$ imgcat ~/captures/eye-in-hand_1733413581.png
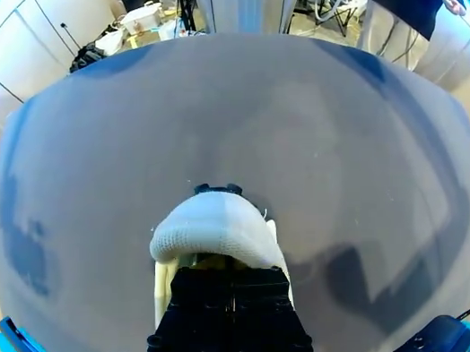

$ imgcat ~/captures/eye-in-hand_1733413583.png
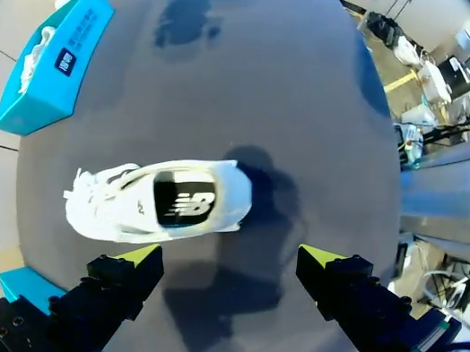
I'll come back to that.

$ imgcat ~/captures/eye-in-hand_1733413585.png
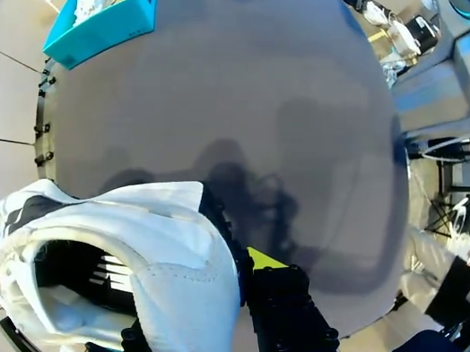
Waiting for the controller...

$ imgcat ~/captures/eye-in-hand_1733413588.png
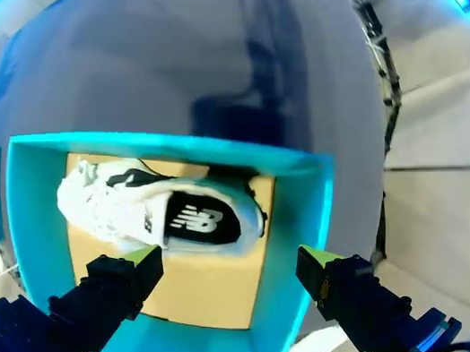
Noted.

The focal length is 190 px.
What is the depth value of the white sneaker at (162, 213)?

6 inches

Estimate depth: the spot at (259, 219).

7 inches

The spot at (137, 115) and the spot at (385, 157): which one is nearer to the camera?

The spot at (137, 115)

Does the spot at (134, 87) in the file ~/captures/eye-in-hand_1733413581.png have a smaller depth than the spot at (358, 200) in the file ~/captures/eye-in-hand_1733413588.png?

Yes

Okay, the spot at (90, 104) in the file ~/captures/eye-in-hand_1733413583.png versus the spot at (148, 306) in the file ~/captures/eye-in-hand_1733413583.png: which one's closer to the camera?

The spot at (148, 306) in the file ~/captures/eye-in-hand_1733413583.png

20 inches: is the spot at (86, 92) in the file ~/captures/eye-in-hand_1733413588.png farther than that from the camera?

No

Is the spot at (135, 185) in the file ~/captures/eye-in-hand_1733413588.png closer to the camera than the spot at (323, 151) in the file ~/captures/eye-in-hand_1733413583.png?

Yes

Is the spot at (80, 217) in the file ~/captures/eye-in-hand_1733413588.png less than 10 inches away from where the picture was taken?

Yes

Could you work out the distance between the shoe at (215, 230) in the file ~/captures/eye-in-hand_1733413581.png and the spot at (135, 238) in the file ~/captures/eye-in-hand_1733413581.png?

6 inches

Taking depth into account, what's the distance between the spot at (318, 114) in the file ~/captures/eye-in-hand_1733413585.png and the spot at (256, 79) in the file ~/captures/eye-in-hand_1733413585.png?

6 inches

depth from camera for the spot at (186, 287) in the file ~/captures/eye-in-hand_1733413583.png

10 inches

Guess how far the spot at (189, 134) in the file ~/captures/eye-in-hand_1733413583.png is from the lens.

10 inches

